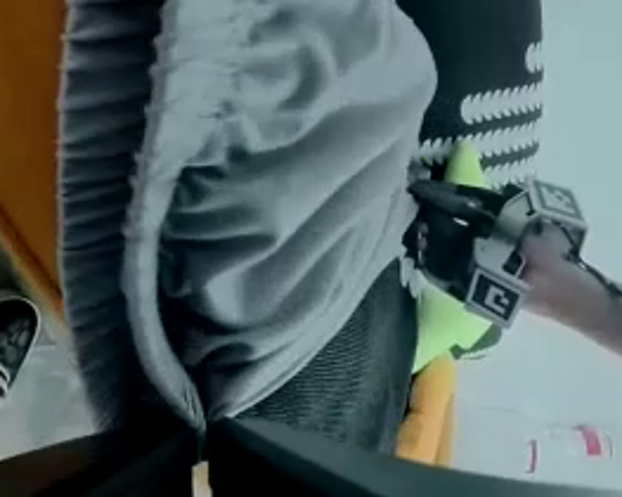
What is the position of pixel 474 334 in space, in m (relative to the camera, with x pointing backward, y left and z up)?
(-0.643, -0.296, -0.151)

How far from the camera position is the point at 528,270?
1.136 ft

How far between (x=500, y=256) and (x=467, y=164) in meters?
0.305

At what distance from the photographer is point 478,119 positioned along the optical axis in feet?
1.963

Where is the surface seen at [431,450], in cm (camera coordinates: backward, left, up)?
(-60.6, -22.9, -35.3)

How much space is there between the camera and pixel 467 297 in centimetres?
38.7

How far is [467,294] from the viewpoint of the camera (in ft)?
1.267

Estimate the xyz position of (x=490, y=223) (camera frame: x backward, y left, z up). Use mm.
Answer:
(-373, -187, 25)

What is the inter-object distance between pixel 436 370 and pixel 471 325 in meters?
0.103

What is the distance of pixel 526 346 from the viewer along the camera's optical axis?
104.1cm

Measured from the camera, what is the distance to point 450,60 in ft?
1.773

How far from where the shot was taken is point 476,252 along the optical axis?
14.17 inches

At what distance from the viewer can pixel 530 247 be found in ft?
1.154

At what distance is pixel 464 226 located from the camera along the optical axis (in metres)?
0.392
